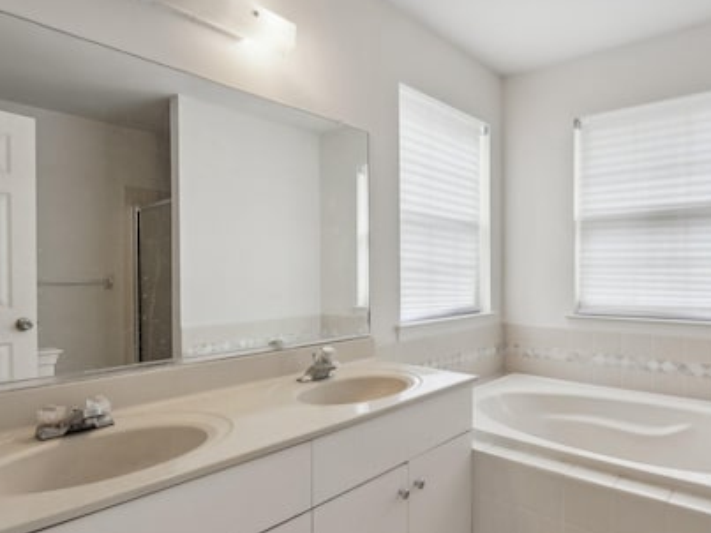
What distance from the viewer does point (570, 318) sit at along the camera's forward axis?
2.61 m

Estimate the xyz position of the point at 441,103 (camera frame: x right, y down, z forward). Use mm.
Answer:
(484, -878, 2503)

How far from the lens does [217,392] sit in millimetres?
1558

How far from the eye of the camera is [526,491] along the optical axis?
1604mm

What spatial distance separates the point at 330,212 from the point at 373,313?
48cm

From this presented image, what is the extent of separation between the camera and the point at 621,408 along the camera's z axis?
87.1 inches

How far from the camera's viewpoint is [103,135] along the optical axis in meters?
1.44

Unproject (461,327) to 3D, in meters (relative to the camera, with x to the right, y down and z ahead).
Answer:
(0.62, 0.35, 2.59)

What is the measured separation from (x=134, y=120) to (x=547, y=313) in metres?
2.31

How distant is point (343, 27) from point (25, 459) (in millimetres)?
1848

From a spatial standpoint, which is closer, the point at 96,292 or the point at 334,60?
the point at 96,292

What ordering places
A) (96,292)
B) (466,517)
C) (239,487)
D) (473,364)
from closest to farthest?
(239,487), (96,292), (466,517), (473,364)

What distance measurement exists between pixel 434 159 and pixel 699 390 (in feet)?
6.04

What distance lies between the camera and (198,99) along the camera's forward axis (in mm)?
1648

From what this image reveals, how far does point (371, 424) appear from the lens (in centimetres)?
134

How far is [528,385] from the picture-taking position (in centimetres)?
255

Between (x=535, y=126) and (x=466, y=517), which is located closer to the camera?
(x=466, y=517)

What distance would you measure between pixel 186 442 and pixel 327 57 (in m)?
1.55

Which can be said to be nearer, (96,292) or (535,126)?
(96,292)

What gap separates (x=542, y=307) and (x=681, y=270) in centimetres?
79

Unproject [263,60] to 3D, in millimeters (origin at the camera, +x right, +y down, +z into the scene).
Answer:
(-313, -740, 1785)

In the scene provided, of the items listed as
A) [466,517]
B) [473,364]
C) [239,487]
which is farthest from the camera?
[473,364]

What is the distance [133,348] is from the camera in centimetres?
144
